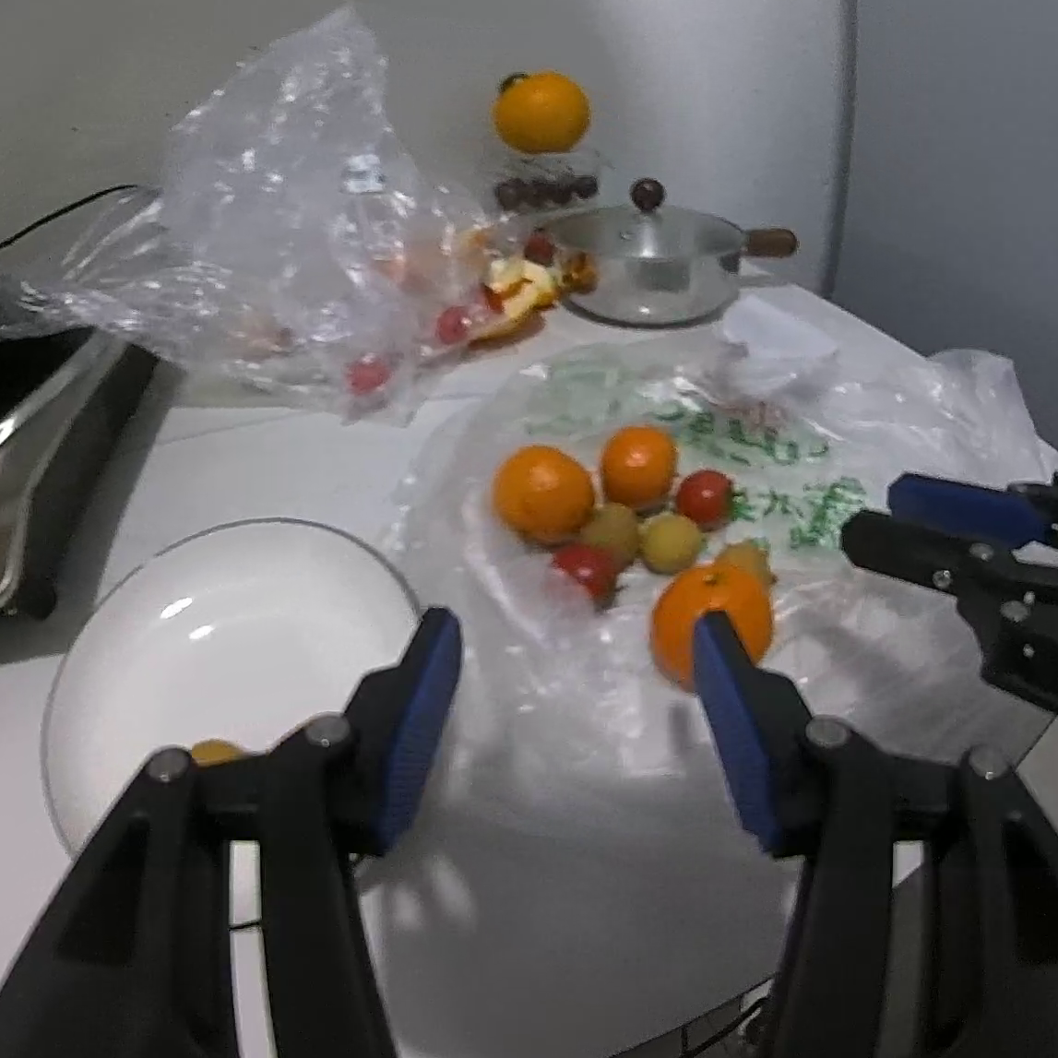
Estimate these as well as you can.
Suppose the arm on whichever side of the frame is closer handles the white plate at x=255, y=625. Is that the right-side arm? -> No
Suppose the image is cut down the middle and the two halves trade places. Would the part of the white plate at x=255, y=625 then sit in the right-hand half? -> Yes
